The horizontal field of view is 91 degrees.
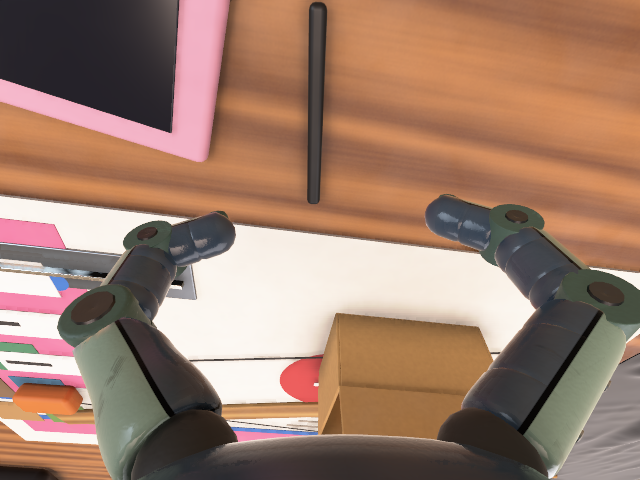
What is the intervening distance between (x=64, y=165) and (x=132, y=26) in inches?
5.53

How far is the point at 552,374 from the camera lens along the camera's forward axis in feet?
0.14

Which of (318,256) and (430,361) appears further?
(430,361)

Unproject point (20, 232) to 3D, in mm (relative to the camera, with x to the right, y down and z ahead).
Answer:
(-281, -7, 298)

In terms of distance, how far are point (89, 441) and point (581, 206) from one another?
3.066ft

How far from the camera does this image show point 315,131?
230 mm

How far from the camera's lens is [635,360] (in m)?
0.45

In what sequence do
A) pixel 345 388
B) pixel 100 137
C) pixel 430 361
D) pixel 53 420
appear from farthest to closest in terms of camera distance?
1. pixel 53 420
2. pixel 430 361
3. pixel 345 388
4. pixel 100 137

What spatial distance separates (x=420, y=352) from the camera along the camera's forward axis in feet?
1.16

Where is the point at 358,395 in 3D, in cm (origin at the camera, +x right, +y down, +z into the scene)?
(3.6, 14.7, 30.1)

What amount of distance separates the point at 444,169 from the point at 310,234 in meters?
0.13

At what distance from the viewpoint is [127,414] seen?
4.2 cm

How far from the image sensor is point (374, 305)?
36.7 centimetres

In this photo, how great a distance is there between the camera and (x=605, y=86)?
0.22 meters

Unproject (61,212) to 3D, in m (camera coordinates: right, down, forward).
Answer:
(-0.232, -0.025, 0.285)

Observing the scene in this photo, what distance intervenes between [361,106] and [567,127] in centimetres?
15.5

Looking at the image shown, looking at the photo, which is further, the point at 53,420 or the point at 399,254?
the point at 53,420

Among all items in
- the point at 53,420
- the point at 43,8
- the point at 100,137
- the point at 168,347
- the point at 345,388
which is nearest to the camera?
the point at 168,347

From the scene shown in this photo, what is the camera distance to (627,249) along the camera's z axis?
0.32 metres

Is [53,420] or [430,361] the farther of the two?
[53,420]

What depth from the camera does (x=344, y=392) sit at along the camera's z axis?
302mm

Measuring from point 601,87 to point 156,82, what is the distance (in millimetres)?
299

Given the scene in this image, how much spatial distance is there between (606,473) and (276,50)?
119.6 cm
